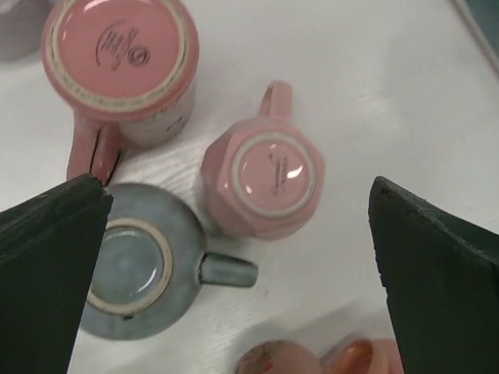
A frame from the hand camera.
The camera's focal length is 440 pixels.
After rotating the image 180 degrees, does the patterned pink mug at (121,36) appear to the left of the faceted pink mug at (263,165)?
No.
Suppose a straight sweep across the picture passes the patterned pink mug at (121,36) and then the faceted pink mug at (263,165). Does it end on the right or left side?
Right.
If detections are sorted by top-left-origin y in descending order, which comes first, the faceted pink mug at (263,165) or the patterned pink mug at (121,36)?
The faceted pink mug.
